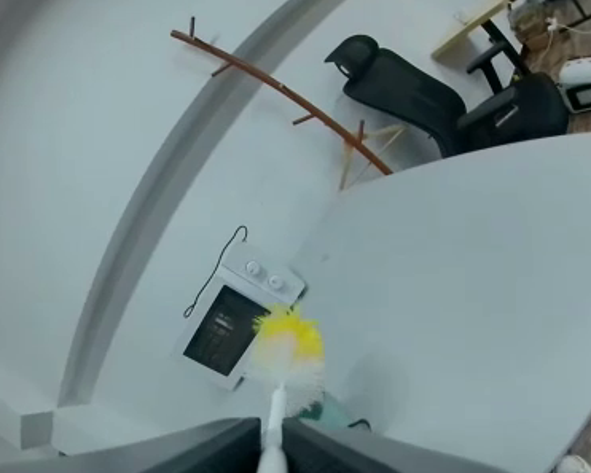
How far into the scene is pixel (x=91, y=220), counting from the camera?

84 centimeters

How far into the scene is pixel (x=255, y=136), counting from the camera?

111 centimeters

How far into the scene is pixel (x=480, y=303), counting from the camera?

24 centimeters

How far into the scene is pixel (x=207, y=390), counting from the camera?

106 centimeters

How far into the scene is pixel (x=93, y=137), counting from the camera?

83 centimeters

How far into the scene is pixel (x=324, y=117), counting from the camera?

96 centimeters

